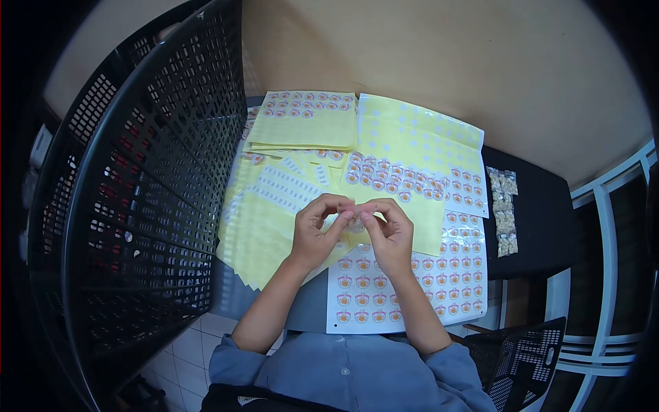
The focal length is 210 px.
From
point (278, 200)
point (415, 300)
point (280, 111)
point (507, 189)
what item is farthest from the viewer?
point (507, 189)

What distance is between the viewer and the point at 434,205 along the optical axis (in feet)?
1.264

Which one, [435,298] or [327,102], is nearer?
[435,298]

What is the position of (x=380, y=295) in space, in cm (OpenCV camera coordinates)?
(6.6, 13.1, 33.3)

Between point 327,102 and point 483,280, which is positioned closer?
point 483,280

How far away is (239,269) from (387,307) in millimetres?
263

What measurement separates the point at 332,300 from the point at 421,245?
18.4cm

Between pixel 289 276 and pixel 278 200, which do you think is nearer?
pixel 289 276

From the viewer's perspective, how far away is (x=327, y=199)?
262 mm

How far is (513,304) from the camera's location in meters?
1.059

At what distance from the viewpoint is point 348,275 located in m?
0.340

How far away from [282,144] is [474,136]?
17.50 inches

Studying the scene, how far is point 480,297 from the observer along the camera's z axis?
0.338 m

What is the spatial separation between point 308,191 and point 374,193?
120 millimetres

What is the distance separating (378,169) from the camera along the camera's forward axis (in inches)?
15.48

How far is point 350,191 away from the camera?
37.8cm

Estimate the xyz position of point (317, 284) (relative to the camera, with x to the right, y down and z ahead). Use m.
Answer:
(-0.040, 0.113, 0.337)

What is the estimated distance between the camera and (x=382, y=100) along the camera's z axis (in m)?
0.414

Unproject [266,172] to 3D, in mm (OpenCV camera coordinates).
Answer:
(-140, -84, 377)

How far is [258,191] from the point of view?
36.6 cm

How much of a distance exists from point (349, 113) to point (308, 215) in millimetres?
271

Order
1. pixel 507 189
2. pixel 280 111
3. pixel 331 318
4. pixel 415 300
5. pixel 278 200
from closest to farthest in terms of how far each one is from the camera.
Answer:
pixel 415 300 → pixel 331 318 → pixel 278 200 → pixel 280 111 → pixel 507 189

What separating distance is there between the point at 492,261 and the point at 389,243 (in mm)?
1431
